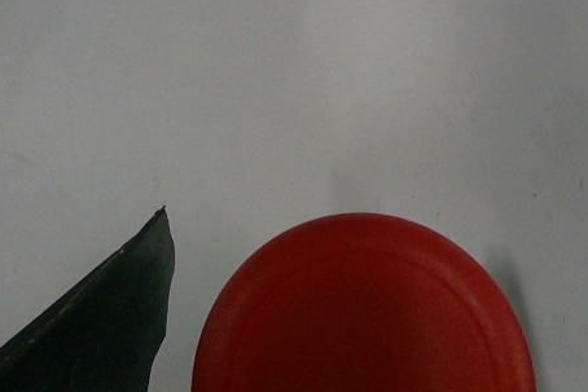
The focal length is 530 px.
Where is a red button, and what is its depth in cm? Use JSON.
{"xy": [360, 321], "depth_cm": 7.3}
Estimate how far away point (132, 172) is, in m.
0.143
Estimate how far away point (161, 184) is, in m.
0.141
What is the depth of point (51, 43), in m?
0.159
